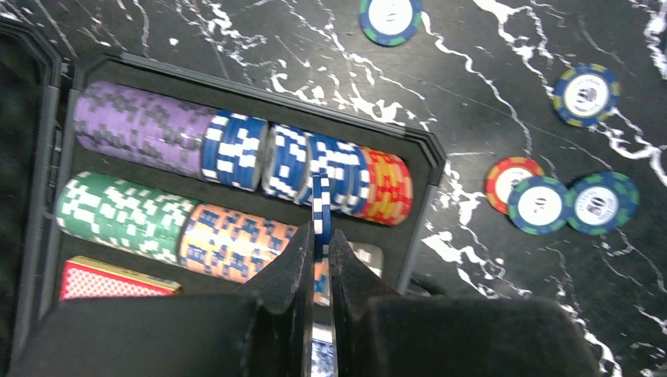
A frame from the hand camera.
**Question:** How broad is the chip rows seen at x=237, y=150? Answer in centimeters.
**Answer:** 3.7 centimeters

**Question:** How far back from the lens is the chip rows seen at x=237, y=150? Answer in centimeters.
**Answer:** 16.7 centimeters

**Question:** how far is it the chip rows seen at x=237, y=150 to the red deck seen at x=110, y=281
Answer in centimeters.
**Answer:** 10.9 centimeters

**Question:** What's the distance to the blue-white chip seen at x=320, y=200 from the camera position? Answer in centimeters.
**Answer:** 13.6 centimeters

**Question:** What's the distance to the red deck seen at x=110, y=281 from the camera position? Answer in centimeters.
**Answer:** 19.1 centimeters

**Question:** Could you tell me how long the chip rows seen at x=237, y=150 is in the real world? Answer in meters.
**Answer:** 0.175 meters

